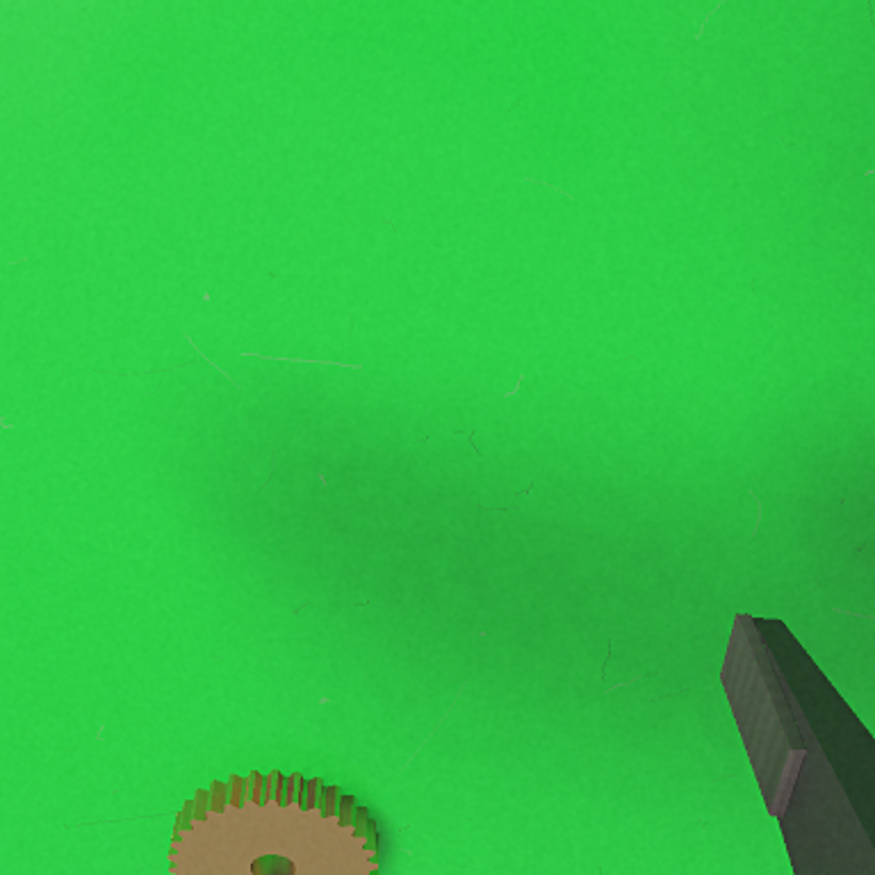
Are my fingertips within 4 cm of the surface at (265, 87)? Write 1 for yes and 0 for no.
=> 0
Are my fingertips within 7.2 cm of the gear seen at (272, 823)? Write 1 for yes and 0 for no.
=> 0
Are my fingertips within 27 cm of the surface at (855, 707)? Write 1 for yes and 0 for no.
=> 1
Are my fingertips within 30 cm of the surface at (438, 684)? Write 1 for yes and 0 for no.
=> 1
